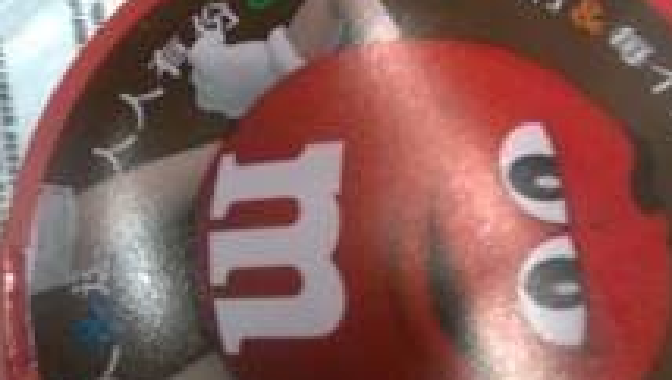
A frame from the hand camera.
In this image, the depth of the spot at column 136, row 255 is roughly 7 centimeters.
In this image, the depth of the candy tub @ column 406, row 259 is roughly 7 centimeters.
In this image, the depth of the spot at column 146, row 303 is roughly 6 centimeters.
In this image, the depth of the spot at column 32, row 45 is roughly 21 centimeters.
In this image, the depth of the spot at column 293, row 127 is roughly 7 centimeters.
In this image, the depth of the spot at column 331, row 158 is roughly 7 centimeters.
